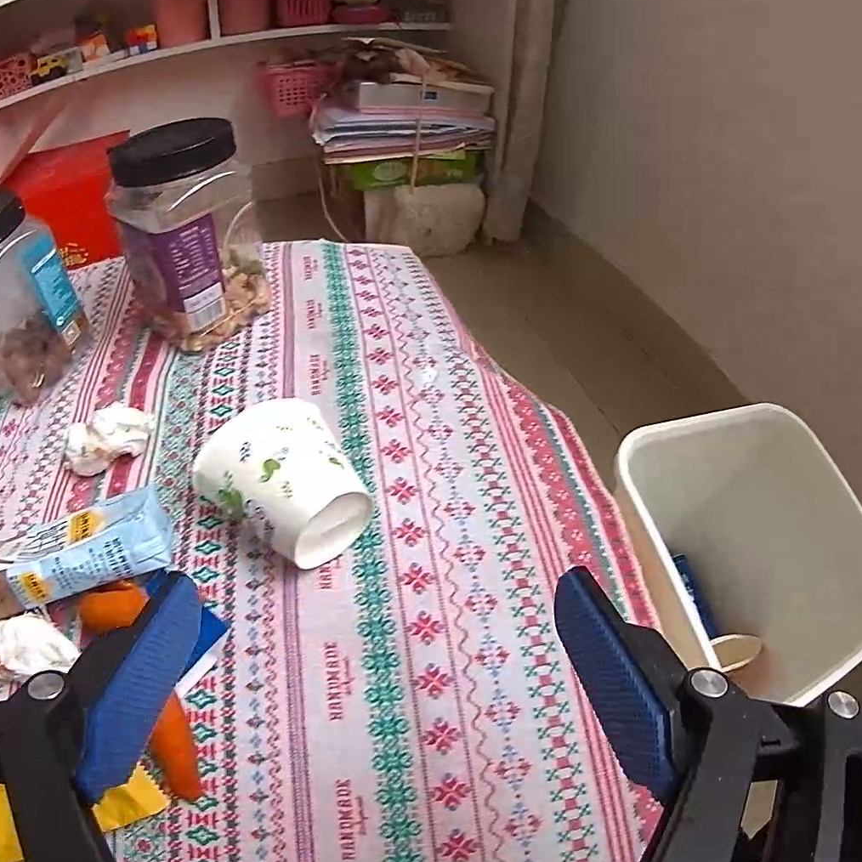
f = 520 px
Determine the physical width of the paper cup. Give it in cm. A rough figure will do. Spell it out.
Ten centimetres

